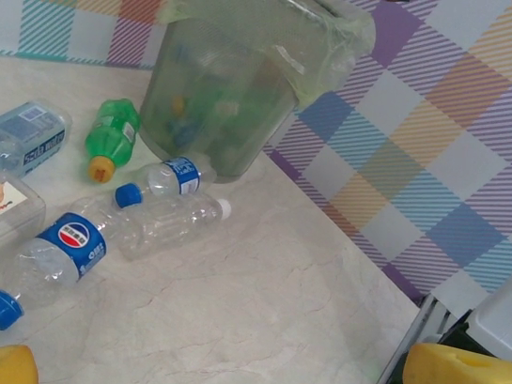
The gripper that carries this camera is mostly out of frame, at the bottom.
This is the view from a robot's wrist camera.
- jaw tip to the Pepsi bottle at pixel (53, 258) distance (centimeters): 26.3
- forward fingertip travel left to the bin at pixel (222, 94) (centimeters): 44.9
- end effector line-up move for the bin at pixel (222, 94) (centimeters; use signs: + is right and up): (0.8, 1.6)
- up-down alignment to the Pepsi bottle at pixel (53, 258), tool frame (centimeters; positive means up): -9.0
